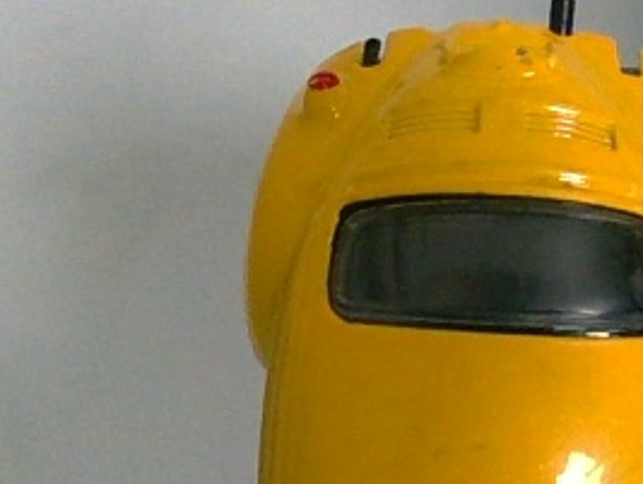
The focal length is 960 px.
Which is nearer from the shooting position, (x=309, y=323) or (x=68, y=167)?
(x=309, y=323)

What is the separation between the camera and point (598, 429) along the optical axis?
0.071m

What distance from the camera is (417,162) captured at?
8.2 centimetres

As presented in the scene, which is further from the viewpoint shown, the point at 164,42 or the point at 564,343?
the point at 164,42

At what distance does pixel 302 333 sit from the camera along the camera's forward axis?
80 mm

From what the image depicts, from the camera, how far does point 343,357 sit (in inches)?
3.03

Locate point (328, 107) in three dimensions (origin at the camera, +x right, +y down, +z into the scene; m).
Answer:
(0.001, -0.013, 0.093)

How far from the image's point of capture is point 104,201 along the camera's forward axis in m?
0.244

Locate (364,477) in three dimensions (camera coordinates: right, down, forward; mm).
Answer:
(3, 18, 73)

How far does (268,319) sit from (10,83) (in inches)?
7.49

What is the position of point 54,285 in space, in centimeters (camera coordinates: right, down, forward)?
(-6.7, 1.1, 24.4)

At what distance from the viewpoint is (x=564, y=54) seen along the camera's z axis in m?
0.089

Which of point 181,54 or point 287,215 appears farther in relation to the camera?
point 181,54

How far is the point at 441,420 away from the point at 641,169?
0.029 m

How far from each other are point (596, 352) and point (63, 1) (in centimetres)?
21.5

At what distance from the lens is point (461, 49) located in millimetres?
89

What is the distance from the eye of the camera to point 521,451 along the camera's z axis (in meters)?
0.071

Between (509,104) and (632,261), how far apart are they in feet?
0.057

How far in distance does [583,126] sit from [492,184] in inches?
0.42

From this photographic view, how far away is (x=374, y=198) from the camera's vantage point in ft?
0.267

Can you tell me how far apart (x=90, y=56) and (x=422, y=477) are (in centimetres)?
20.3
